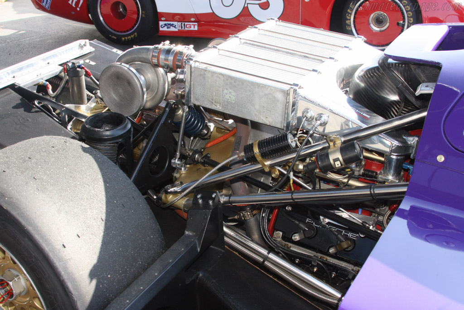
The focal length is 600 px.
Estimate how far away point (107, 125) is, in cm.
218.5
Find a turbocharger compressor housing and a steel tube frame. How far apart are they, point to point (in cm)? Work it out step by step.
Turbocharger compressor housing: pixel (132, 87), depth ~ 215.4 cm
Steel tube frame: pixel (314, 148), depth ~ 181.4 cm
Offset across the image ~ 64.5 cm
Depth offset = 215.4 - 181.4 = 34.0 cm
Total distance = sqrt(offset across the image**2 + depth offset**2) = sqrt(64.5**2 + 34.0**2) = 72.9 cm
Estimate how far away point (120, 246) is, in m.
1.777
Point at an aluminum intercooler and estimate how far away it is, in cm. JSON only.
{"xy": [263, 70], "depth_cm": 192.8}
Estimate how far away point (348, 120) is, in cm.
183.1
